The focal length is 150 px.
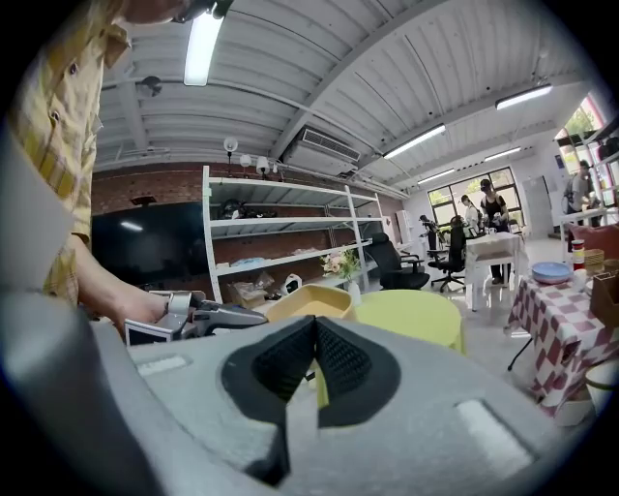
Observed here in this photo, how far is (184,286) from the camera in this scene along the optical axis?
143.3cm

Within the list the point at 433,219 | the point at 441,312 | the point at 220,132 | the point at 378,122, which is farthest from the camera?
the point at 433,219

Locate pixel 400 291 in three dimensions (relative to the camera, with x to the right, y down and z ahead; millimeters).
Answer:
(533, 277, 786)

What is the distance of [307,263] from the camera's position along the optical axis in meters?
2.529

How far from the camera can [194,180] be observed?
5.395ft

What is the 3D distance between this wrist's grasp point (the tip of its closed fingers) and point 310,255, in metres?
1.659

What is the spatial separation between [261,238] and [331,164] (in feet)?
6.466

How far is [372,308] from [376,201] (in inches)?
113.12

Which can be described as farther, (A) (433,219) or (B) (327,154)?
(A) (433,219)

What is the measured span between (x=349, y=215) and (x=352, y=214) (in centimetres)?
108.8

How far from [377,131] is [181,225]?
3460 mm

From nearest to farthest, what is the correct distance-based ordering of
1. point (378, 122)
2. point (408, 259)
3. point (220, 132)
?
point (220, 132) → point (378, 122) → point (408, 259)

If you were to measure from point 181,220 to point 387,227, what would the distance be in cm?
374.9

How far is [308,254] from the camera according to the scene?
1731mm

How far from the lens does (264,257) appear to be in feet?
6.948

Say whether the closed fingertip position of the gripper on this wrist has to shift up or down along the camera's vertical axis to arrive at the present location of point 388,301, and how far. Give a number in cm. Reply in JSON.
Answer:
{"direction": "down", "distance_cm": 24.7}

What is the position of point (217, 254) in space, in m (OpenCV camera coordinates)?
(-1.260, 0.120, 1.738)

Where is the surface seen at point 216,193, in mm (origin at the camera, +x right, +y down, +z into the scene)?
(-1128, -608, 1486)

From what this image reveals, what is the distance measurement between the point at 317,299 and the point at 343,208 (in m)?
3.224

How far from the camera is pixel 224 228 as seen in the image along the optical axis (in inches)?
55.99

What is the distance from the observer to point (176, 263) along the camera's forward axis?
1292 millimetres

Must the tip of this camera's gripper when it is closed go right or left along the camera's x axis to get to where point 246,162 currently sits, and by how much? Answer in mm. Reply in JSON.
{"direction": "left", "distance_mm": 768}

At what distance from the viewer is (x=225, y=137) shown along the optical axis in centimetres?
181.6

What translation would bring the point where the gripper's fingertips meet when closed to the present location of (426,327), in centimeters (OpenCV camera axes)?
(41.1, 24.1, 29.7)

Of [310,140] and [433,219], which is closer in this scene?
[310,140]

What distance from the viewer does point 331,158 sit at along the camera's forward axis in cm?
248.6

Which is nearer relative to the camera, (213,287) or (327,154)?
(213,287)
